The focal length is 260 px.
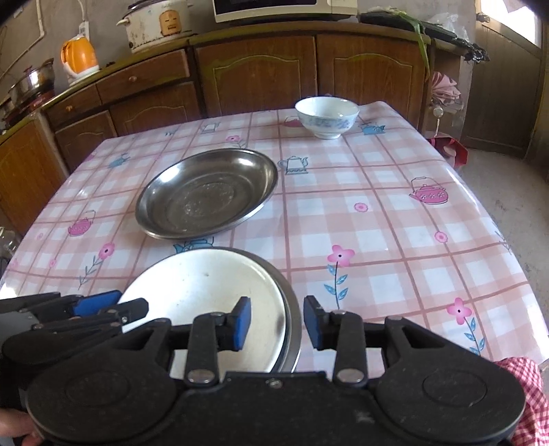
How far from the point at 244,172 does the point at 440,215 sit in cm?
30.2

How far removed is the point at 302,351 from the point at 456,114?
1.543 metres

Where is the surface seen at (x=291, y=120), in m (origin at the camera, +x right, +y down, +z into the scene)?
(0.039, -0.282, 0.554)

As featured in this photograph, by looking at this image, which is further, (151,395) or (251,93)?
(251,93)

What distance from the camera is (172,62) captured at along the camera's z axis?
61.2 cm

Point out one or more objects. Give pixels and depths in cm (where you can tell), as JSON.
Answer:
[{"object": "white plate", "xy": [206, 292], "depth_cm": 19.7}, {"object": "steel plate", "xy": [291, 309]}, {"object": "table", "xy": [377, 213], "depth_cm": 31.8}]

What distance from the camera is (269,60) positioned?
2.084 ft

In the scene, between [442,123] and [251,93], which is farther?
[442,123]

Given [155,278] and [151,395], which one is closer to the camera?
[151,395]

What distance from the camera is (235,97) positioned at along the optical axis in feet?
2.397

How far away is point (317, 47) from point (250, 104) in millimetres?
290

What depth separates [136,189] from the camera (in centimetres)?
42.4

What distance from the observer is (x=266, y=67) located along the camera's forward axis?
2.141 ft

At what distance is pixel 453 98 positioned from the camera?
28.94 inches

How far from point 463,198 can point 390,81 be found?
1.840ft

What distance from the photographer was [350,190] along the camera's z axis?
35.3cm

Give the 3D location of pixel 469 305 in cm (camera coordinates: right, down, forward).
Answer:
(20.8, 6.9, 21.0)

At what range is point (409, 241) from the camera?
28.0 cm
